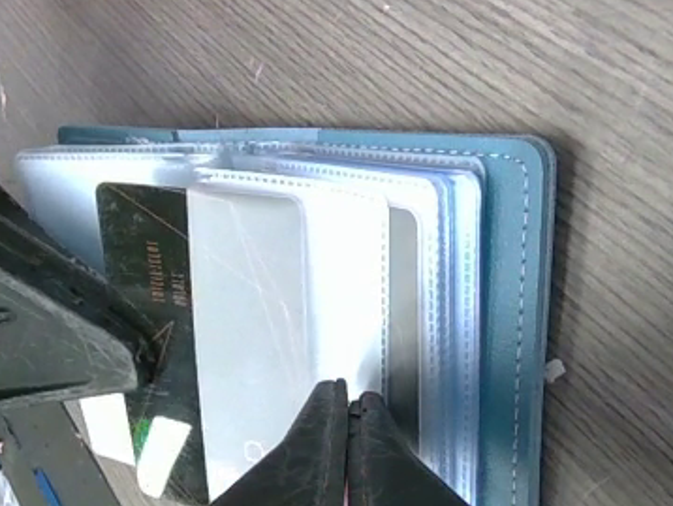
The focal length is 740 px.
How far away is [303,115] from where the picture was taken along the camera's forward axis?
17.2cm

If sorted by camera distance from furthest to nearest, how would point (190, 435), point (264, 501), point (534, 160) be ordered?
point (190, 435) → point (534, 160) → point (264, 501)

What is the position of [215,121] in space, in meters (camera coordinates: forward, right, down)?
(0.200, -0.032, -0.035)

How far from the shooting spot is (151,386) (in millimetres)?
185

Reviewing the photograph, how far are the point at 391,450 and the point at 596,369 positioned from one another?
0.04 meters

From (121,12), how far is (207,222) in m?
0.11

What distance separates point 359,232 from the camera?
134 mm

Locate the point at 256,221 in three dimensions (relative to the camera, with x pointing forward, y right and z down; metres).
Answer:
(0.148, -0.016, -0.006)

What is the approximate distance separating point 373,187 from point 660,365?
0.06 m

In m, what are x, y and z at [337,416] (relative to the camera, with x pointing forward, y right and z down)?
(0.121, 0.000, 0.027)

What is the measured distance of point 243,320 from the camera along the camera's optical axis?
0.16 m

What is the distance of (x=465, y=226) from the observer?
4.87 inches

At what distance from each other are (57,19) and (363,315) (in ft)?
0.62

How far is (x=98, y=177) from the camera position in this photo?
171 millimetres

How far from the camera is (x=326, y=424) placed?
4.61 inches

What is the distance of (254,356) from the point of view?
16.0 centimetres

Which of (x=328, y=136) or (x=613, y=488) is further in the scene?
(x=328, y=136)

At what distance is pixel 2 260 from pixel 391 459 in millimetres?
118

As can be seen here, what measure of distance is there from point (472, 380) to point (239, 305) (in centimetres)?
5.5

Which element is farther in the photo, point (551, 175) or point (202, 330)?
point (202, 330)

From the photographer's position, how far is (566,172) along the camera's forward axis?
0.12 meters

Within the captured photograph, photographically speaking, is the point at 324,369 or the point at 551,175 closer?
the point at 551,175

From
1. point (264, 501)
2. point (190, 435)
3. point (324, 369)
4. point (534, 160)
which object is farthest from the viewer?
point (190, 435)
